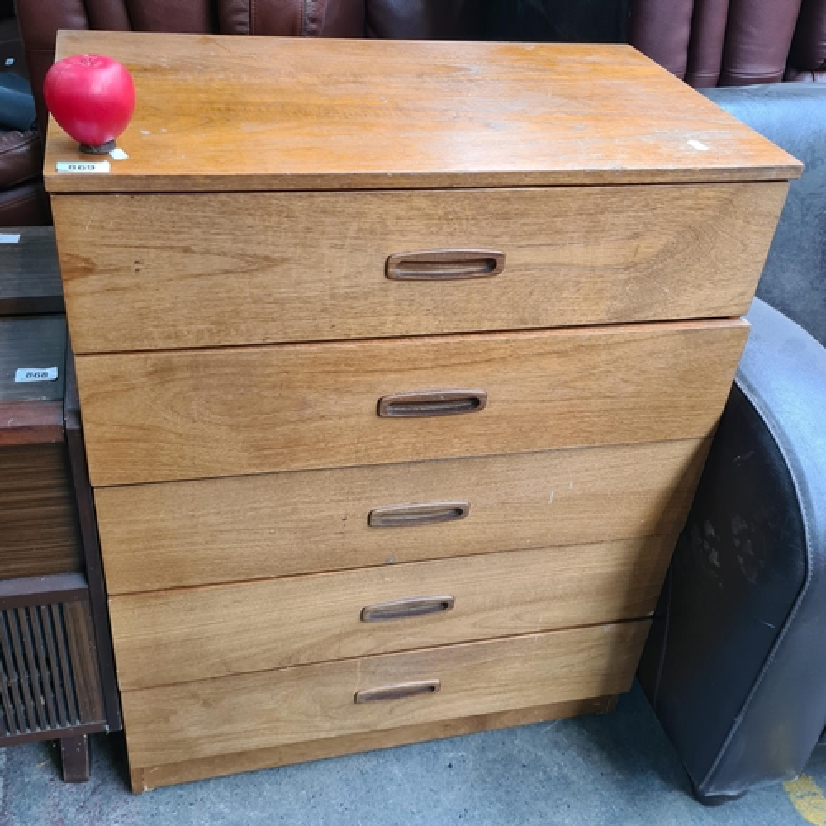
Query: In the real world, how wide is the red apple ornament, in m?
Result: 0.09
Query: In the real world, how wide is the wooden chest of drawers, in m?
Result: 0.82
Query: Figure out the length of the drawer front at pixel (356, 242). Give it in m.
Result: 0.76
Query: Camera-to-wooden chest of drawers range, in m?
Result: 1.64
Query: What size is the recessed wooden drawer pull at pixel (445, 265) along its longest edge, in m?
Result: 0.13
